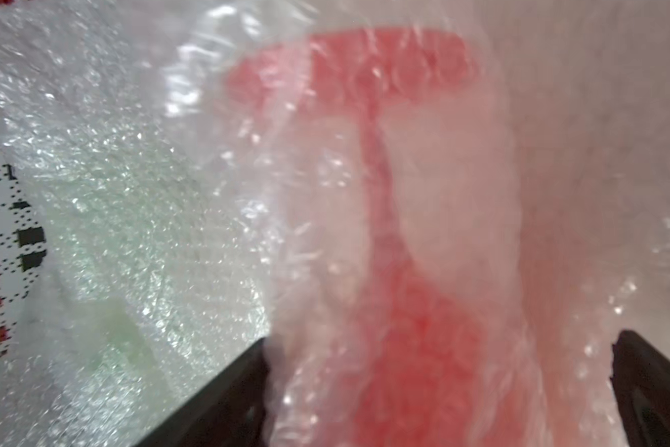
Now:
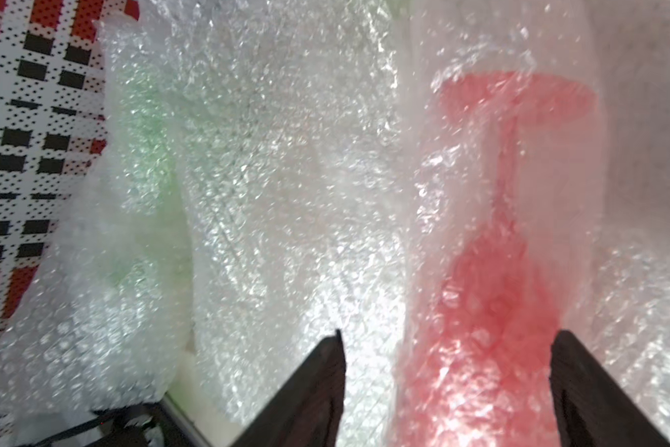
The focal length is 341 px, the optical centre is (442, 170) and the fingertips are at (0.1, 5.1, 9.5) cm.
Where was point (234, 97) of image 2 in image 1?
[113, 165]
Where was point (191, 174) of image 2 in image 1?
[102, 258]
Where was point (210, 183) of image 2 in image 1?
[124, 262]
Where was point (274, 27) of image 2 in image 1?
[104, 72]
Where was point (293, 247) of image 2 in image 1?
[216, 315]
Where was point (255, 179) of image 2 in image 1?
[166, 247]
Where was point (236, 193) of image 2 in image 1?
[156, 266]
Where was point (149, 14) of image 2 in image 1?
out of view
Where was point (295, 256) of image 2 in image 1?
[220, 324]
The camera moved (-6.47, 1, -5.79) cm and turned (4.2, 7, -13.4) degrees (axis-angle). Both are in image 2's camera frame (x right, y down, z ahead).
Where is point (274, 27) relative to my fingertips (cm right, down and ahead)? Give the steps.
Match in image 1: (104, 72)
Lens distortion: small
Without the rotation = (104, 72) rotated by (-4.2, -7, 13.4) degrees = (57, -1)
Disparity in x = 57 - 274 = -217 px
Pixels from centre = 57 - 442 = -385 px
Depth = (focal length × move right - pixels from centre × move ahead) / disparity = (341 × (-6.47) - (-385) × (-5.79)) / (-217) = (-2206.27 - 2229.15) / (-217) = -4435.42 / (-217) = 20.4 cm
Right of the camera ≈ -10.1 cm
Down from the camera ≈ -8.1 cm
Offset = (right, down, depth) - fingertips = (-10.1, -8.1, 20.4) - (0.1, 5.1, 9.5) = (-10.2, -13.2, 10.9) cm
Between the fingers? no
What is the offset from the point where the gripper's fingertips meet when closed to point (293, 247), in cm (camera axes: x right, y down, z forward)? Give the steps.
Match in image 1: (216, 315)
Lens distortion: small
Without the rotation = (216, 315) rotated by (-4.2, -7, 13.4) degrees = (106, 292)
Disparity in x = 106 - 293 = -187 px
Pixels from centre = 106 - 442 = -336 px
Depth = (focal length × move right - pixels from centre × move ahead) / disparity = (341 × (-6.47) - (-336) × (-5.79)) / (-187) = (-2206.27 - 1945.44) / (-187) = -4151.71 / (-187) = 22.2 cm
Right of the camera ≈ -9.7 cm
Down from the camera ≈ 4.7 cm
Offset = (right, down, depth) - fingertips = (-9.7, 4.7, 22.2) - (0.1, 5.1, 9.5) = (-9.8, -0.4, 12.7) cm
Between the fingers? no
